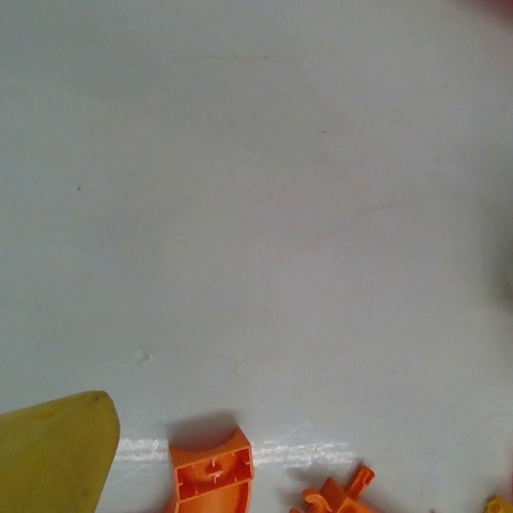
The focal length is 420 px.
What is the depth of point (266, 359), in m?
0.20
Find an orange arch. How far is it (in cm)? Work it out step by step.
Position in the image: (208, 469)
Opposite edges: (173, 470), (252, 470)
Apparent size = 252 - 173 = 79 px
Physical size: about 3.2 cm
Depth = focal length * physical size / apparent size = 420 * 3.2 / 79 = 17.0 cm
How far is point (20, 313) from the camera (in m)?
0.15
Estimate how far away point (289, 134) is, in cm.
19.7
